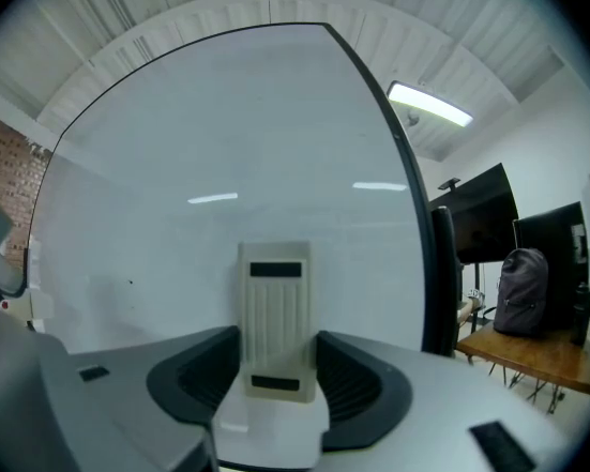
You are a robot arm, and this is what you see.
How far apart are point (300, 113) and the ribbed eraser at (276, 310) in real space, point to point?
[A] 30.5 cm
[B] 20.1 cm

[B]

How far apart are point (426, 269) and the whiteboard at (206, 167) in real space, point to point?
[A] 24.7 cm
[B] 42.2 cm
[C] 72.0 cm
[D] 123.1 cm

[A]

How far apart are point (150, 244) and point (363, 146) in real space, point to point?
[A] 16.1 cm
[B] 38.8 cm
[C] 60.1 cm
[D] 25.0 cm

[D]

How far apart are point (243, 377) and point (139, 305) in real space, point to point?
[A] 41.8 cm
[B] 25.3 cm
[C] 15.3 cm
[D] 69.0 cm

[C]

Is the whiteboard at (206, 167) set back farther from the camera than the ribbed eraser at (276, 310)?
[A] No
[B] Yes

[B]

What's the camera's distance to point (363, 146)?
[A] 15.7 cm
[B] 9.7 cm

[A]

